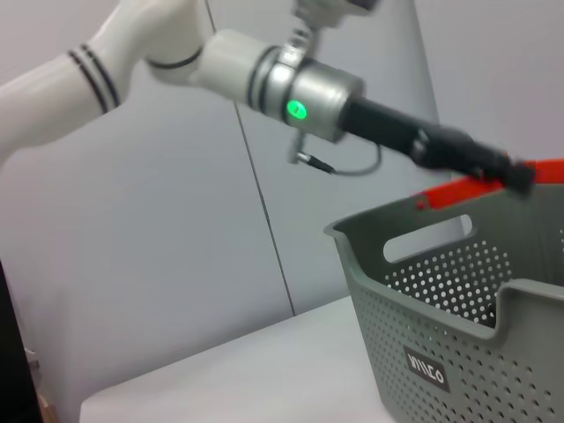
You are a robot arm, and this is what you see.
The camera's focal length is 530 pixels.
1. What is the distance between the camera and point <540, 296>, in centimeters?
25.4 centimeters
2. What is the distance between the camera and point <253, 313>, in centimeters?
90.5 centimeters
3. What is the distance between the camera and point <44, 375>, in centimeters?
80.2 centimeters
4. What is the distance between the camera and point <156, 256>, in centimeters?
84.1 centimeters
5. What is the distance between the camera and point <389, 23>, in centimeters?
90.8 centimeters
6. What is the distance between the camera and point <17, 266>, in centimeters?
78.1 centimeters
